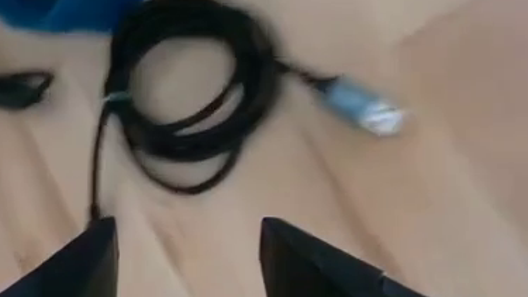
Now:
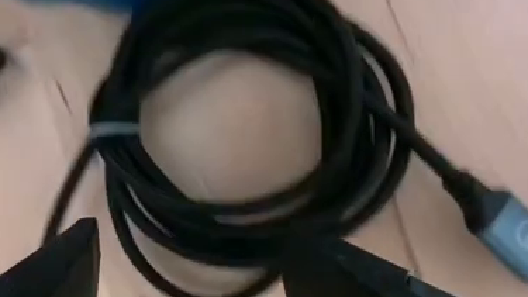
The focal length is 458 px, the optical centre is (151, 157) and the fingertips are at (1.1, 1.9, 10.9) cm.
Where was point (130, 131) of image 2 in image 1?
[126, 97]
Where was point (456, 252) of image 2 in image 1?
[327, 121]
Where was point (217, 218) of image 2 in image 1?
[185, 132]
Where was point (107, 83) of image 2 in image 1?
[108, 72]
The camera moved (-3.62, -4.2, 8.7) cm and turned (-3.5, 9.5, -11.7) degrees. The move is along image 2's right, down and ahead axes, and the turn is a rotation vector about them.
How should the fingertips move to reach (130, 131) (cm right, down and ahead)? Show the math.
Match in image 1: (126, 97)
Lens distortion: small
Corrected for the turn = (126, 97) rotated by (3.5, -9.5, 11.7) degrees = (64, 55)
Disparity in y = 55 − 131 = -76 px
Pixels from centre = 55 − 157 = -102 px
Depth = (focal length × move down − pixels from centre × move ahead) ÷ disparity = (458 × (-4.2) − (-102) × 8.7) ÷ (-76) = (-1923.6 − (-887.4)) ÷ (-76) = -1036.2 ÷ (-76) = 13.6 cm
Right of the camera = (x − centre x) × depth ÷ focal length = (130 − 151) × 13.6 ÷ 458 = -0.6 cm
Down from the camera = (y − centre y) × depth ÷ focal length = (131 − 157) × 13.6 ÷ 458 = -0.8 cm
Offset = (right, down, depth) − fingertips = (-0.6, -0.8, 13.6) − (1.1, 1.9, 10.9) = (-1.7, -2.7, 2.7) cm
Between the fingers? no
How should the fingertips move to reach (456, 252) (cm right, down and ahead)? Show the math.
Match in image 1: (327, 121)
Lens distortion: small
Corrected for the turn = (327, 121) rotated by (3.5, -9.5, 11.7) degrees = (252, 123)
Disparity in x = 252 − 456 = -204 px
Pixels from centre = 252 − 151 = 101 px
Depth = (focal length × move right − pixels from centre × move ahead) ÷ disparity = (458 × (-3.62) − 101 × 8.7) ÷ (-204) = (-1657.96 − 878.7) ÷ (-204) = -2536.66 ÷ (-204) = 12.4 cm
Right of the camera ≈ 8.4 cm
Down from the camera ≈ 2.6 cm
Offset = (right, down, depth) − fingertips = (8.4, 2.6, 12.4) − (1.1, 1.9, 10.9) = (7.3, 0.7, 1.5) cm
Between the fingers? no
